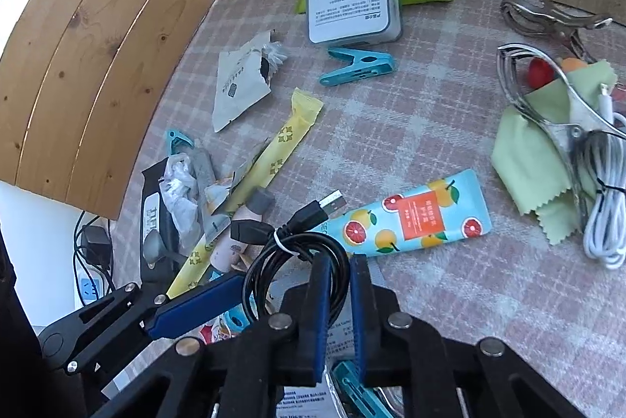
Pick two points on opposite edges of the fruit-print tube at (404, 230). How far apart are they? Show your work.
Real size ≈ 3.2 cm
Edge pixels: (392, 194), (411, 250)
Size in the image = sqrt((411 - 392)^2 + (250 - 194)^2) = 59 px
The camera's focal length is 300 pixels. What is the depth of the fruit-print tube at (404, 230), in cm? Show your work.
Depth = focal length * real size / size in the image = 300 * 3.2 / 59 = 16.3 cm
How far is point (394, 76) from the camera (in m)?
0.194
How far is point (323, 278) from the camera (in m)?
0.104
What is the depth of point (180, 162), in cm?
25.5
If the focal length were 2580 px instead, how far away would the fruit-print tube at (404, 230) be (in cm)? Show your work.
Depth = focal length * real size / size in the image = 2580 * 3.2 / 59 = 139.9 cm
